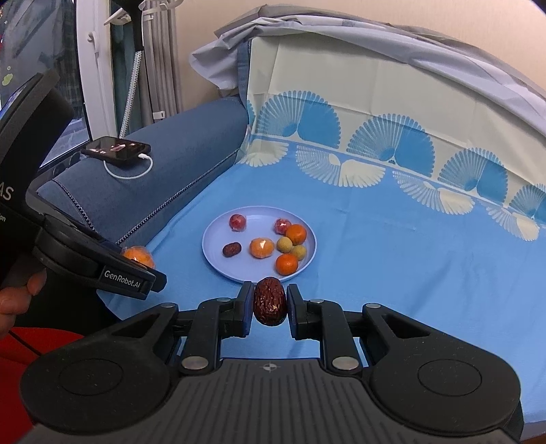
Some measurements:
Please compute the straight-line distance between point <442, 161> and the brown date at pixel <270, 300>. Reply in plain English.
The estimated distance from the brown date at pixel <270, 300> to point <442, 161> is 29.7 inches.
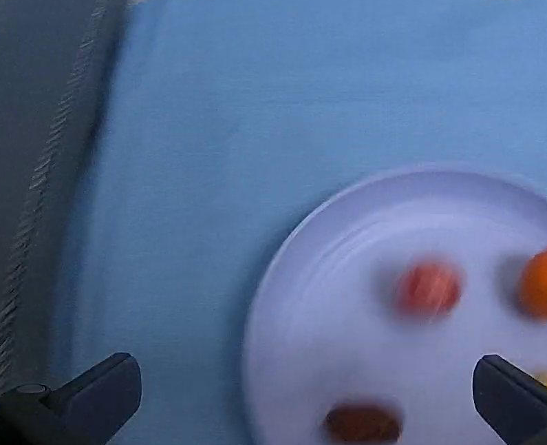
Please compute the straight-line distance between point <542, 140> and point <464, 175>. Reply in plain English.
The estimated distance from point <464, 175> to point <542, 140> is 3.4 inches.
